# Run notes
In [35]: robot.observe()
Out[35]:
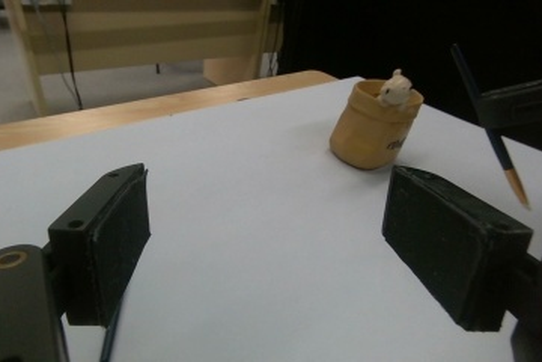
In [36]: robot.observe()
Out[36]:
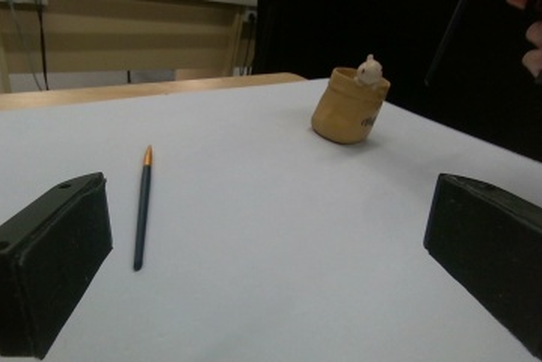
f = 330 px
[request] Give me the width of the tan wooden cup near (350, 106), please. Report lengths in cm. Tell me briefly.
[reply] Roughly 6.8 cm.
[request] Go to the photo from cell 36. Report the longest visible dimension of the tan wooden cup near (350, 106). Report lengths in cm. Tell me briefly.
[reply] Looks like 10.5 cm.
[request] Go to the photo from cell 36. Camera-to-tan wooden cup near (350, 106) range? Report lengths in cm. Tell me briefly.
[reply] Roughly 38.8 cm.
